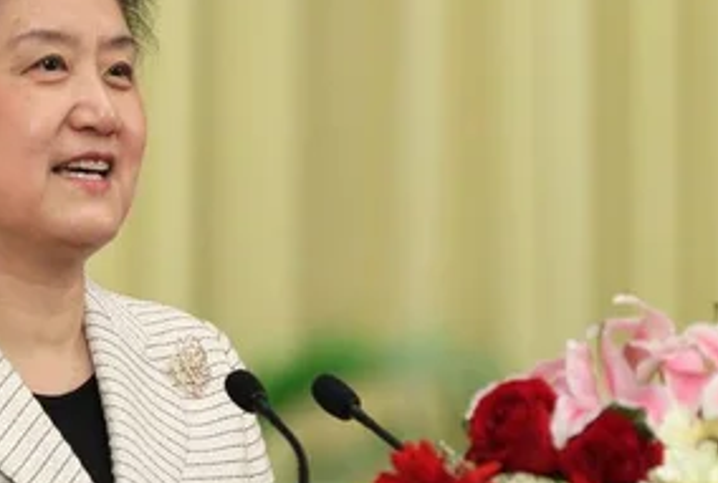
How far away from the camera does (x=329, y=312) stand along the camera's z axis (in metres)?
11.0

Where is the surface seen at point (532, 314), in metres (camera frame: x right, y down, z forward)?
(0.31, 0.13, 11.29)

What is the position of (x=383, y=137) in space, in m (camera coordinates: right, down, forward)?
(0.04, -0.18, 11.18)

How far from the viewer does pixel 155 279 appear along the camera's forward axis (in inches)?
424

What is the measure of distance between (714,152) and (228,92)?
3.54 feet

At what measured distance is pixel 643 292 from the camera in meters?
11.4

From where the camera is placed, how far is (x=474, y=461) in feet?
16.4

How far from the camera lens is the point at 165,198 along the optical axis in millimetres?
10808

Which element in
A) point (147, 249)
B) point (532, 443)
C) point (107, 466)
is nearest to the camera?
point (532, 443)

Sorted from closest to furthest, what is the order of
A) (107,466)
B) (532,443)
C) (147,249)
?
(532,443), (107,466), (147,249)

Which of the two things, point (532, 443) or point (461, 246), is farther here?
point (461, 246)

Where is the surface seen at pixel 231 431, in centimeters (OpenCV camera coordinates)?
(-13, 20, 664)

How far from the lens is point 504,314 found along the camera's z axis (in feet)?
36.9

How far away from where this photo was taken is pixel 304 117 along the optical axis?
11.1 m

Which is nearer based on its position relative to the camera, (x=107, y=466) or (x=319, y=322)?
(x=107, y=466)

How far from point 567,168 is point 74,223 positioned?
5.09 meters

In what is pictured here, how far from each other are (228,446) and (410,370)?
4409 mm

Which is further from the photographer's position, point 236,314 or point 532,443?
point 236,314

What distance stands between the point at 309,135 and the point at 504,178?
0.41 meters

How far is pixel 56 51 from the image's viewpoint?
6.44 metres

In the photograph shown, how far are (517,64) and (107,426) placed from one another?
5046 mm

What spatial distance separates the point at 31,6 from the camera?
6.45 metres

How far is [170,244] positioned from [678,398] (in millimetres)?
5890
